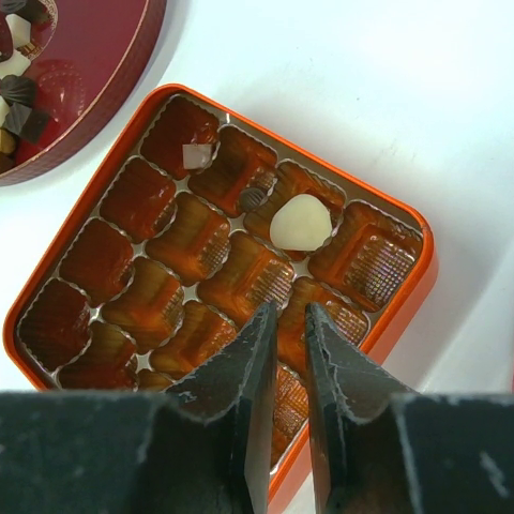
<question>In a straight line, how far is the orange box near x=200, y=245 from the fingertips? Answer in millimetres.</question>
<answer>142 mm away.</answer>
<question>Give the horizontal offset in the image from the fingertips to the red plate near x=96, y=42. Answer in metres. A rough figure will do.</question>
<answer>0.16 m to the left, more or less.</answer>
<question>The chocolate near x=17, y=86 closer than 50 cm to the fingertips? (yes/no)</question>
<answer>Yes.</answer>
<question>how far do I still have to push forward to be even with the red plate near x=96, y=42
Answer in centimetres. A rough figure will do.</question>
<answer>I'd say 28 cm.</answer>
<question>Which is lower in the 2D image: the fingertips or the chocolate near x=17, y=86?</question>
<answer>In the 2D image, the fingertips appear lower than the chocolate near x=17, y=86.</answer>
